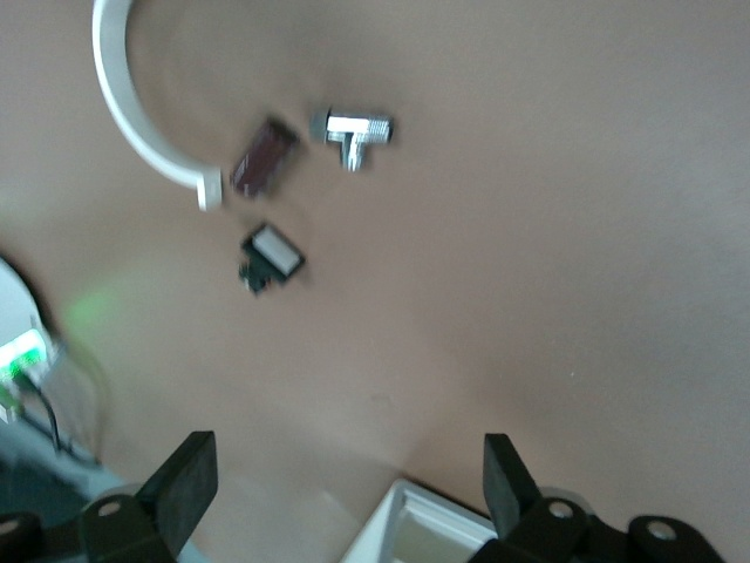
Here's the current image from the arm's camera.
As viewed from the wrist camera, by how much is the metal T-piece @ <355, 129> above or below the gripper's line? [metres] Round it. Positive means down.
-0.16
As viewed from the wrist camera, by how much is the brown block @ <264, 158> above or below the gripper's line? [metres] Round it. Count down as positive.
-0.14
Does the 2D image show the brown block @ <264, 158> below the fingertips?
no
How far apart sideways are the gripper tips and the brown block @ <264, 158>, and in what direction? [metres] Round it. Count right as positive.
-0.08
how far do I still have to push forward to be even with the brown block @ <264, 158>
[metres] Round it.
0.19
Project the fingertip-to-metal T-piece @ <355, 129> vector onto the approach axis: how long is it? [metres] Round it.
0.17
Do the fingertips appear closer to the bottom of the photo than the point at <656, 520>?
no
